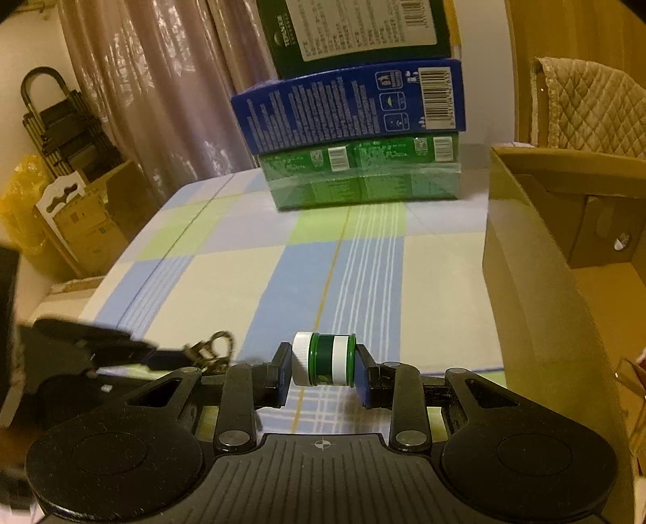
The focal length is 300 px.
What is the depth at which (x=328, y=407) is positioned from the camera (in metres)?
0.217

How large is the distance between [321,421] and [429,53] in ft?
1.215

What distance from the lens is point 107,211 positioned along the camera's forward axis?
0.882m

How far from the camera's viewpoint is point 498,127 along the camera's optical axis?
54.9 centimetres

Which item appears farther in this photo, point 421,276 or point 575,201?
point 421,276

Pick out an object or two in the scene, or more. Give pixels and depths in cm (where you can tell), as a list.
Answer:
- folded stepladder [60, 133]
- white lid [301, 358]: 13.0 cm
- clip [211, 351]
- open brown cardboard box [537, 282]: 12.9 cm

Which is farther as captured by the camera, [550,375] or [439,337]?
[439,337]

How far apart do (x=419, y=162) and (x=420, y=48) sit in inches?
5.61

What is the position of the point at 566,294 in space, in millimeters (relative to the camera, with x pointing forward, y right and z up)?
(95, 101, -6)

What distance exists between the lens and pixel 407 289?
28.3 cm

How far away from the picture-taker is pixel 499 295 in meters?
0.212

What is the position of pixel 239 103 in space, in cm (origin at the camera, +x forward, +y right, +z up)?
(32.6, -10.4, 22.1)

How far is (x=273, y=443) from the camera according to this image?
0.056m

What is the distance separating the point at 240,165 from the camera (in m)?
1.476

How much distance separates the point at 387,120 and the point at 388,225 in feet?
0.422

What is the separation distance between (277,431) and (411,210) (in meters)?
0.300

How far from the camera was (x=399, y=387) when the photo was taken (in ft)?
0.263

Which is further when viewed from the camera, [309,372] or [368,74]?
[368,74]
